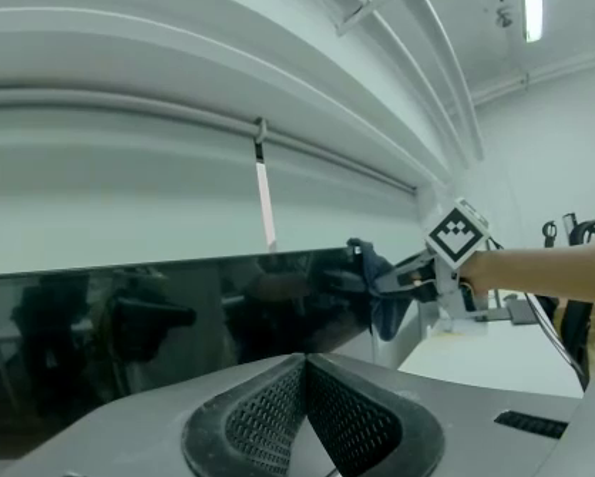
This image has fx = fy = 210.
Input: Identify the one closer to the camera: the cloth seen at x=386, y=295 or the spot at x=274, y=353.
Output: the spot at x=274, y=353
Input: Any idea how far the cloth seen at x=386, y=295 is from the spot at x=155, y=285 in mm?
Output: 323 millimetres
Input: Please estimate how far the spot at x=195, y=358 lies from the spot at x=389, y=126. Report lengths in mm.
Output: 1515 millimetres
